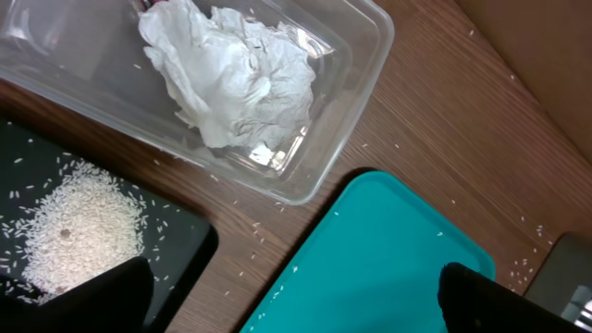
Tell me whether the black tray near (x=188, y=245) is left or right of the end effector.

left

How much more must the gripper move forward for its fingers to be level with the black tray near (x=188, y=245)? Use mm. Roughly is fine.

199

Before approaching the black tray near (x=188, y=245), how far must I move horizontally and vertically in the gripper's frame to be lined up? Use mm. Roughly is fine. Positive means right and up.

(-125, -160)

